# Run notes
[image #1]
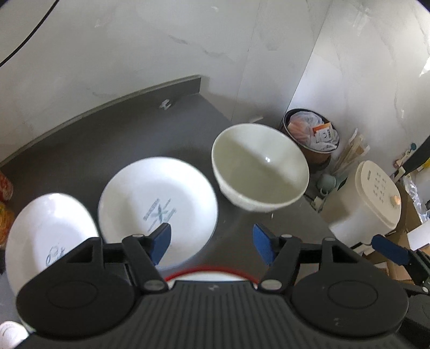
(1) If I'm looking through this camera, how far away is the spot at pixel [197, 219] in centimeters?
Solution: 29.2
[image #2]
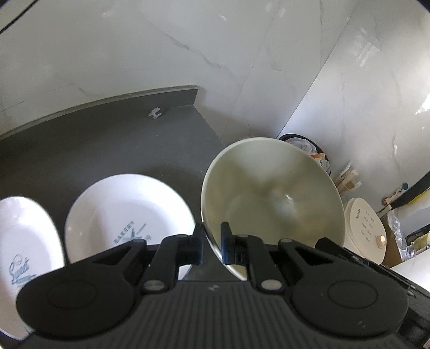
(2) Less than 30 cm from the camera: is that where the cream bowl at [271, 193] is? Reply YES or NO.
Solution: YES
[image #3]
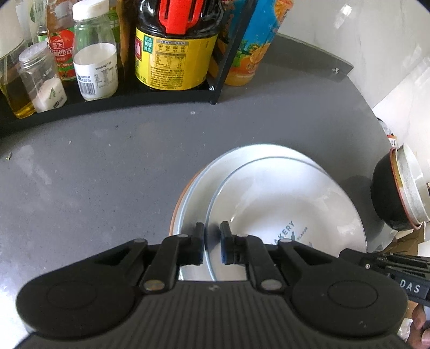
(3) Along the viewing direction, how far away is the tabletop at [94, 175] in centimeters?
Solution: 19.1
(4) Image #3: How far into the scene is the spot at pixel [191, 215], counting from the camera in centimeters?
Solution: 14.9
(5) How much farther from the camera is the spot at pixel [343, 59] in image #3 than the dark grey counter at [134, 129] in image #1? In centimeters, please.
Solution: 8.6
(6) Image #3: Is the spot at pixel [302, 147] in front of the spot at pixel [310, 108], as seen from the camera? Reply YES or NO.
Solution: YES
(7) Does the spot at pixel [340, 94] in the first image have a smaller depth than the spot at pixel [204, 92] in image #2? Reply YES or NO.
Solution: NO
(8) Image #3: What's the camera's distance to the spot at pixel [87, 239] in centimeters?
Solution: 16.4
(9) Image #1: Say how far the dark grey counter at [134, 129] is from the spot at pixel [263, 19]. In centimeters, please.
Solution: 45.3
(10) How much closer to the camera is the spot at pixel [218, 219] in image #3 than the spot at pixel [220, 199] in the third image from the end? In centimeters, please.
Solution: 16.7
